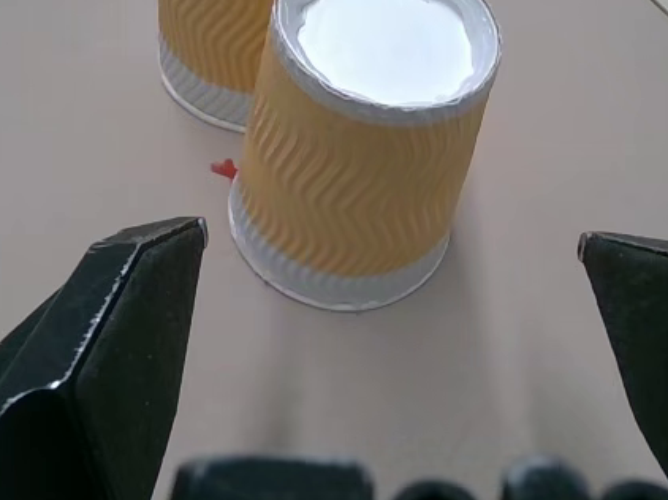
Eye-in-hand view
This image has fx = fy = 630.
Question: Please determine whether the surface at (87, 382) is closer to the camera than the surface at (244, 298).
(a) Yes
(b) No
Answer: (a)

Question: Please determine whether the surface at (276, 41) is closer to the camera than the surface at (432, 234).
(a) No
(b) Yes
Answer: (b)

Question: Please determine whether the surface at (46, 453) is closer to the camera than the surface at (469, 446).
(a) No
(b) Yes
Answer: (b)

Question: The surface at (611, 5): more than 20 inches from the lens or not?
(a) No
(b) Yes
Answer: (a)

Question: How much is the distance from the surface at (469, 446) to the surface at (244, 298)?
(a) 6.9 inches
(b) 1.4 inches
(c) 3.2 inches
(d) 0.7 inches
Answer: (c)

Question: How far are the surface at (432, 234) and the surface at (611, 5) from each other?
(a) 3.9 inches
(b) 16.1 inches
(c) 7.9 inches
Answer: (c)

